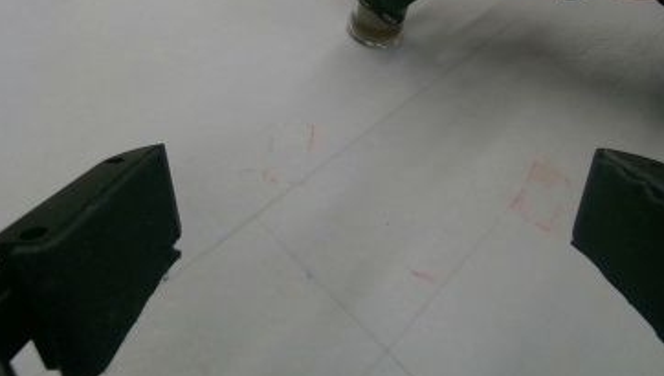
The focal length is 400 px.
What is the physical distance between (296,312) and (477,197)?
0.121m

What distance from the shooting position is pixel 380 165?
0.231 metres

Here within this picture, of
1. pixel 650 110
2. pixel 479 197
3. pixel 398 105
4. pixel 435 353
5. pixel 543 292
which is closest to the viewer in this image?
pixel 435 353

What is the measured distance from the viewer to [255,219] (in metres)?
0.206

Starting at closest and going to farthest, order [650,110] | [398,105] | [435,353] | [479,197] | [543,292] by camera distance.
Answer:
1. [435,353]
2. [543,292]
3. [479,197]
4. [398,105]
5. [650,110]

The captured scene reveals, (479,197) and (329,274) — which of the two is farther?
(479,197)

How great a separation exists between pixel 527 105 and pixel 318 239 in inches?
7.02

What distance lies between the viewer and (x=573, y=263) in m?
0.210

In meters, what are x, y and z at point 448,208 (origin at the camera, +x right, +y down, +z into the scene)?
(0.065, 0.011, 0.220)

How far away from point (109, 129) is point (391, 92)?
0.170m

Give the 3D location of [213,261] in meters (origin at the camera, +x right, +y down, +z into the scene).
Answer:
(-0.056, 0.035, 0.192)

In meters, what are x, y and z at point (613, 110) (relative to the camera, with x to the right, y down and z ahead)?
(0.203, -0.056, 0.276)

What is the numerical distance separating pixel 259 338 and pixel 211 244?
0.169 feet

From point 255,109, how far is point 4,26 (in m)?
0.168

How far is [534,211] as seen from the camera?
0.225 meters

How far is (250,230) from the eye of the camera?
20.3 cm

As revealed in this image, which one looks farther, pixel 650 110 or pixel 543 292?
pixel 650 110

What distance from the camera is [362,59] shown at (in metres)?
0.278

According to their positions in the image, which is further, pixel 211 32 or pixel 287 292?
pixel 211 32

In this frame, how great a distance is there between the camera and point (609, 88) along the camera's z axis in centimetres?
28.9

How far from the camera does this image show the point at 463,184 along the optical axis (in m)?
0.230

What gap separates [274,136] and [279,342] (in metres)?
0.115

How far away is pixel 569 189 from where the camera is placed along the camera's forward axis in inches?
9.26
